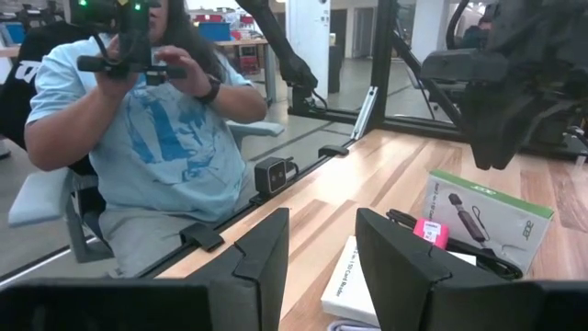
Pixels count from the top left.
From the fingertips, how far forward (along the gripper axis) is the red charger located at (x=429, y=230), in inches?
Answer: 7.0 inches
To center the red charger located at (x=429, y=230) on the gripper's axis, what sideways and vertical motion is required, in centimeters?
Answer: 13.2 centimeters right, 11.8 centimeters down
